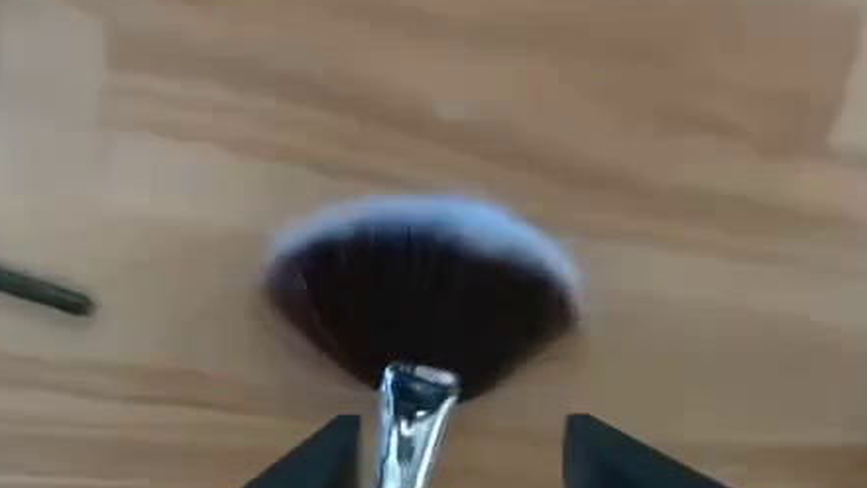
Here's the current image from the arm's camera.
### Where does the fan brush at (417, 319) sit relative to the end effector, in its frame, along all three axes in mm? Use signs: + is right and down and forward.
[-10, -8, +37]

